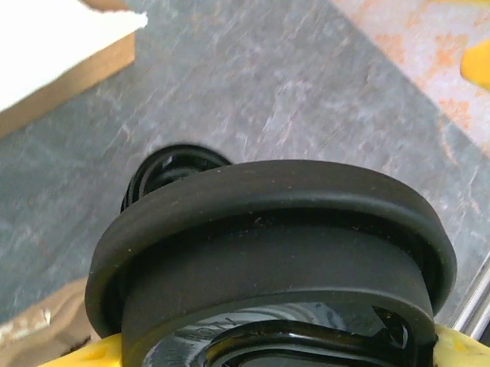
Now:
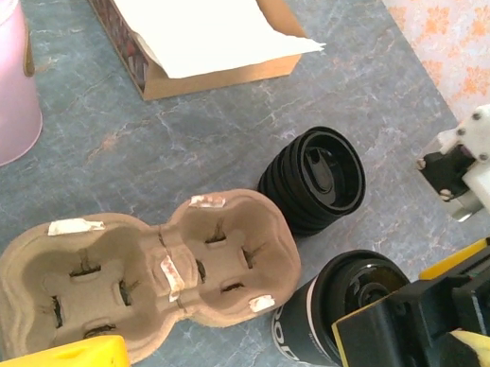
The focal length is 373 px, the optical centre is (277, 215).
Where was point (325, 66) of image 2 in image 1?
[183, 30]
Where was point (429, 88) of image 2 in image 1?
[327, 9]
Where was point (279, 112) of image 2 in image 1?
[133, 119]
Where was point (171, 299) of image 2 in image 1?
out of view
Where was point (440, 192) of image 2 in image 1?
moved
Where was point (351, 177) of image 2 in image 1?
hidden
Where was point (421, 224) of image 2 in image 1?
hidden
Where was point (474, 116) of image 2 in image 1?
moved
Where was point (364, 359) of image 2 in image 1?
moved
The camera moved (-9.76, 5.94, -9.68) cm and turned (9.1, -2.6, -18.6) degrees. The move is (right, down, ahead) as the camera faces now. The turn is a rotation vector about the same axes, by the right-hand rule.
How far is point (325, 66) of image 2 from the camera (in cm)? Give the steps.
Match in image 1: (183, 30)
Lens distortion: small
Without the rotation = (183, 30) rotated by (-9.1, 2.6, 18.6) degrees = (256, 83)
Parallax in x = 256 − 325 = -69 px
Pixels from centre = 256 − 277 = -21 px
Depth = (focal length × move right − pixels from centre × move ahead) ÷ parallax = (373 × (-9.76) − (-21) × (-9.68)) ÷ (-69) = (-3640.48 − 203.28) ÷ (-69) = -3843.76 ÷ (-69) = 55.7 cm
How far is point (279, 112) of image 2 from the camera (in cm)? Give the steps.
Match in image 1: (133, 119)
Lens distortion: small
Without the rotation = (133, 119) rotated by (-9.1, 2.6, 18.6) degrees = (183, 144)
Parallax in x = 183 − 279 = -96 px
Pixels from centre = 183 − 277 = -94 px
Depth = (focal length × move right − pixels from centre × move ahead) ÷ parallax = (373 × (-9.76) − (-94) × (-9.68)) ÷ (-96) = (-3640.48 − 909.92) ÷ (-96) = -4550.4 ÷ (-96) = 47.4 cm
